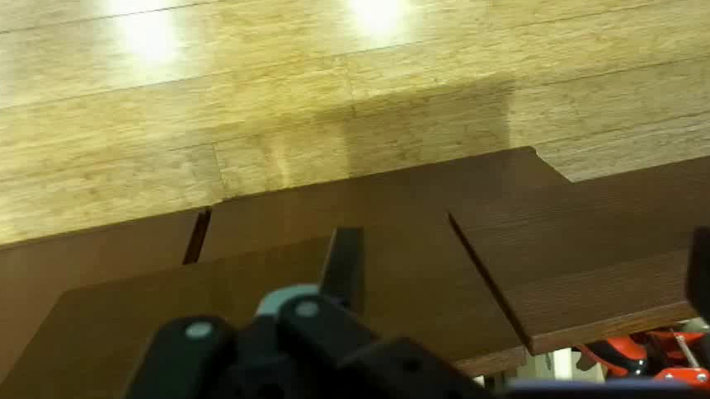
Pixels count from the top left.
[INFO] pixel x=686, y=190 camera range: 53 centimetres.
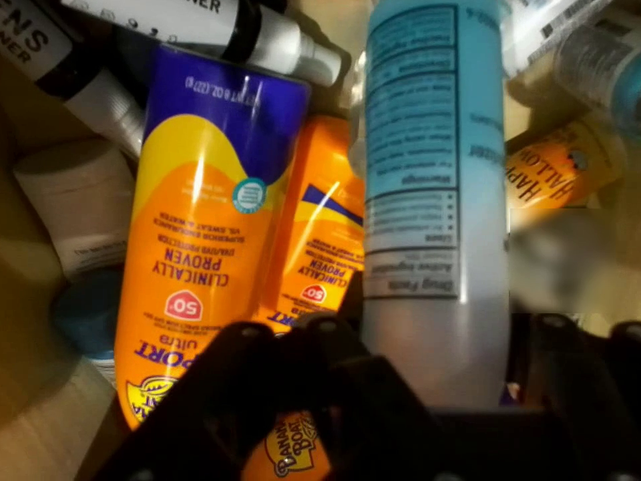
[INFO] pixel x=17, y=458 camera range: 20 centimetres.
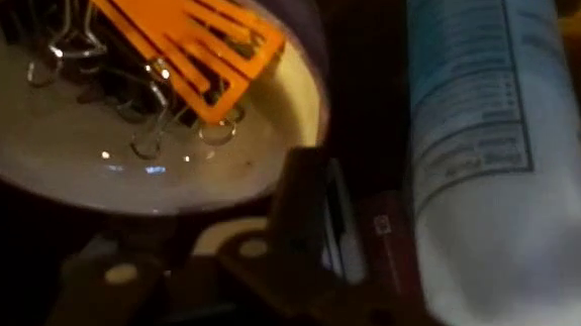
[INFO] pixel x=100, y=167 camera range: 24 centimetres.
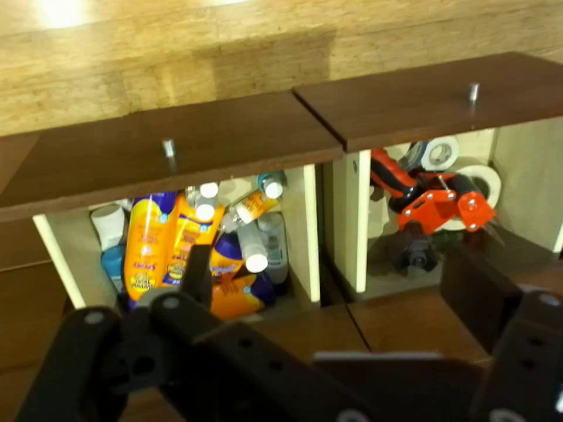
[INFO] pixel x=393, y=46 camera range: 141 centimetres.
